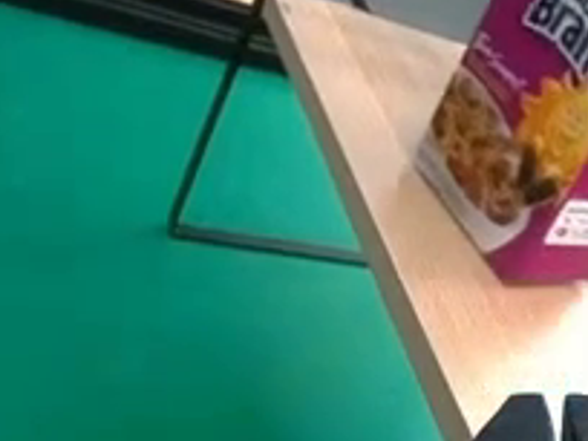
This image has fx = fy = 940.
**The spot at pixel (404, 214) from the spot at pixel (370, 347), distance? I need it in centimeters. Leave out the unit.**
19.1

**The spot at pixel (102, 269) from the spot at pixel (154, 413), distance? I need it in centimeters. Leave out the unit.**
9.2

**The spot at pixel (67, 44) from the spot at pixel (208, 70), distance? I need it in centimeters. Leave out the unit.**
9.4

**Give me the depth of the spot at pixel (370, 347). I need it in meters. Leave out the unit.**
0.498

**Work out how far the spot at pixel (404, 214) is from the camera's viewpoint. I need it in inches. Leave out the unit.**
12.6

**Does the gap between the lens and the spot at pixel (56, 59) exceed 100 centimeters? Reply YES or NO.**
NO.

